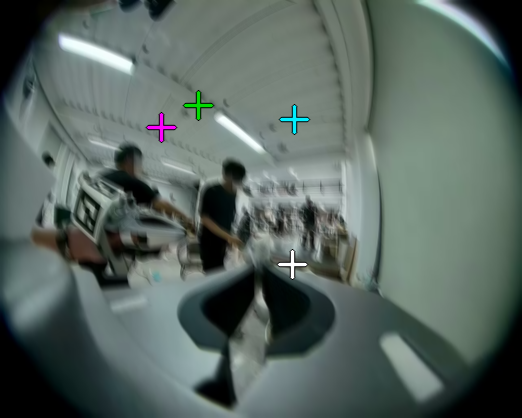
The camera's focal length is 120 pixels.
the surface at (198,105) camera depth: 4.9 feet
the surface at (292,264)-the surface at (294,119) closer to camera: the surface at (294,119)
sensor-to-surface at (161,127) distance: 6.8 feet
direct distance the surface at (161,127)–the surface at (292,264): 14.1 feet
